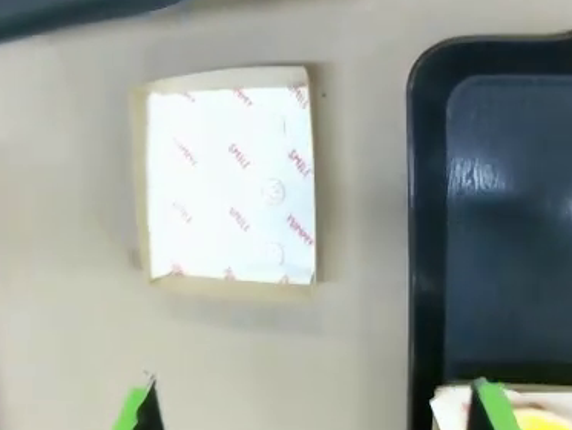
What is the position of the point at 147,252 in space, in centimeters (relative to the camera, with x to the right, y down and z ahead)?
(-10.2, 2.7, 40.2)

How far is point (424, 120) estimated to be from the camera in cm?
30.8

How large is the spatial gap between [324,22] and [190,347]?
0.858 feet

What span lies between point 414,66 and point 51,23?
0.659ft

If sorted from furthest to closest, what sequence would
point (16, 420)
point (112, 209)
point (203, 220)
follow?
point (16, 420) → point (112, 209) → point (203, 220)

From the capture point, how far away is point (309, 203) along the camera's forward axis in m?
0.36

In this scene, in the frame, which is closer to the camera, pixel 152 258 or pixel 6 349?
pixel 152 258

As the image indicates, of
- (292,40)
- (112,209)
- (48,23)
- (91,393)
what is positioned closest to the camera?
(48,23)

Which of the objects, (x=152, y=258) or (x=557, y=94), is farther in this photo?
(x=152, y=258)

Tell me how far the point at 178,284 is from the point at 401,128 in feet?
0.66

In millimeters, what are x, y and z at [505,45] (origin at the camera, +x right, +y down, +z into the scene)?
(119, -94, 280)

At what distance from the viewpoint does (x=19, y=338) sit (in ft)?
1.68

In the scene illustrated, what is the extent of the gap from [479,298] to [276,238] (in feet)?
0.46

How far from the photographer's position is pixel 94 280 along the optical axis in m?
0.45

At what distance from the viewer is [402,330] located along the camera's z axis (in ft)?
1.17

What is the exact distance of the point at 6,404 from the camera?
0.54 m

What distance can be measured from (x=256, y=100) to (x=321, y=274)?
0.12 metres

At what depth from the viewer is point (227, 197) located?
0.39 meters

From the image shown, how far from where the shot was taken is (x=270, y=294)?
0.39 meters

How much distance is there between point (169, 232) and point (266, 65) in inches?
5.44

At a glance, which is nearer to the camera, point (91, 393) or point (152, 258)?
point (152, 258)

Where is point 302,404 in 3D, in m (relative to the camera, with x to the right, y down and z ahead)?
(0.012, 0.140, 0.395)

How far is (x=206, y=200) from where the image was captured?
39.2 cm
